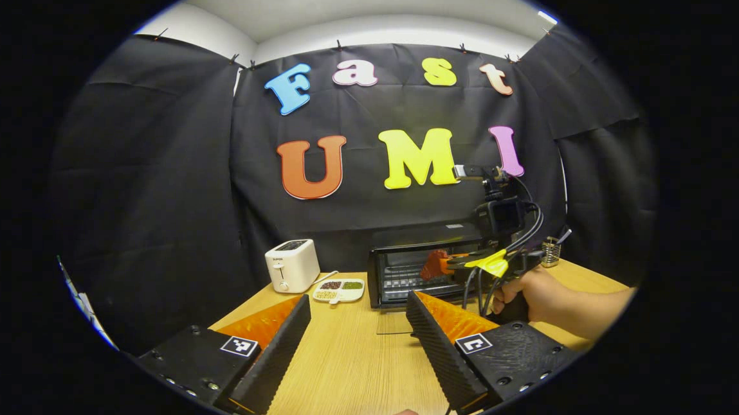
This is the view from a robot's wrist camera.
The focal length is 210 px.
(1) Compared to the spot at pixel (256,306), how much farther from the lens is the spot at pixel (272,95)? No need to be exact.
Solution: 32 centimeters
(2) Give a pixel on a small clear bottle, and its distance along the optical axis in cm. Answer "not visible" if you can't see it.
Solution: not visible
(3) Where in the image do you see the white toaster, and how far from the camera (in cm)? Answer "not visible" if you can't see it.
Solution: (291,265), 55 centimeters
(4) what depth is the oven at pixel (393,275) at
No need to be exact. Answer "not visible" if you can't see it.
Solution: 59 centimeters
